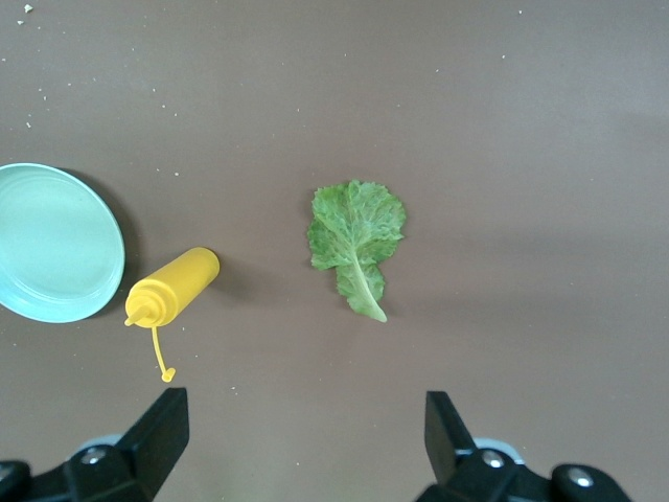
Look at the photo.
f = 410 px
If one sentence says the yellow squeeze bottle at pixel (163, 293) is not left of centre and another says the yellow squeeze bottle at pixel (163, 293) is not right of centre, which sentence is correct, the second or the first?
the second

A horizontal scan of the image sees the green lettuce leaf at pixel (353, 234) before the yellow squeeze bottle at pixel (163, 293). At which edge, right or left, does the scan finish?
left

